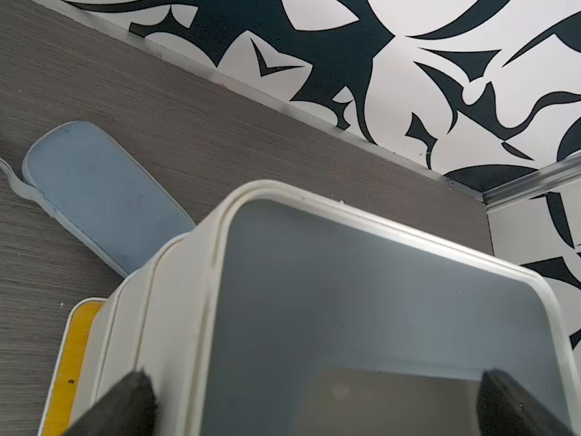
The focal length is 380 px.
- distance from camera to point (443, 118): 0.635m
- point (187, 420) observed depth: 0.083m
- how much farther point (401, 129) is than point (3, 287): 0.318m
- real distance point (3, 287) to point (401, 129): 0.585m
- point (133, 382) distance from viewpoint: 0.096m
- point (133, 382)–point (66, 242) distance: 0.336m
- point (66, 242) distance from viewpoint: 0.381m
